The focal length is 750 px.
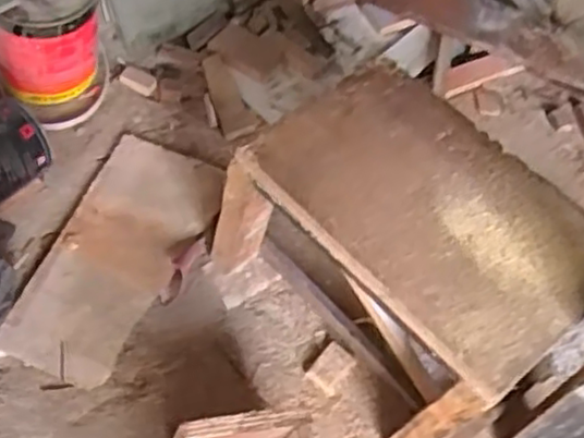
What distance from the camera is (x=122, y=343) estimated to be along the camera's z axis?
835mm

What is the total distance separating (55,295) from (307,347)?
0.973 feet

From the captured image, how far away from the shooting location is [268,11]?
3.777 ft

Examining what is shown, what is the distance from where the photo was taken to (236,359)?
0.860 m

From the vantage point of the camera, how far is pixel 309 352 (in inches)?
34.78

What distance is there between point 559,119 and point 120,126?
0.618 meters

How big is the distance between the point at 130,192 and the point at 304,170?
0.282 metres

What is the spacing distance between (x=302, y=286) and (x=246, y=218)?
0.463 feet

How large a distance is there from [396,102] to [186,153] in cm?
30.3

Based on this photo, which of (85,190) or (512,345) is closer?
(512,345)

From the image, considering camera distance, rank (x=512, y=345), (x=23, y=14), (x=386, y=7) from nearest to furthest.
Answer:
1. (x=512, y=345)
2. (x=23, y=14)
3. (x=386, y=7)

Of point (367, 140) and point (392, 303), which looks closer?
point (392, 303)

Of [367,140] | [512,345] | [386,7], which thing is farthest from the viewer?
[386,7]

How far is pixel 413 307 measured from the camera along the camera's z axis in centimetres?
70.4

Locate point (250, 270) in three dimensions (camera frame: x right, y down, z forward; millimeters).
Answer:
(-53, 64, 934)

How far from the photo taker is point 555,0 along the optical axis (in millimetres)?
1308

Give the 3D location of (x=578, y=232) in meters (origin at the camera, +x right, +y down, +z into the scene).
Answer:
(0.259, 0.013, 0.787)

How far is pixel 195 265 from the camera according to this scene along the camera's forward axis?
91.4 cm

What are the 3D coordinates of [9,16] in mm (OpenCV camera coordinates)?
(-341, -248, 873)

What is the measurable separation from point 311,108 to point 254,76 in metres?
0.331

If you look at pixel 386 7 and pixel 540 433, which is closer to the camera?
pixel 540 433

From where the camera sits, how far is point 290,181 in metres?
0.751

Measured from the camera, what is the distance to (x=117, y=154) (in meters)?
0.974
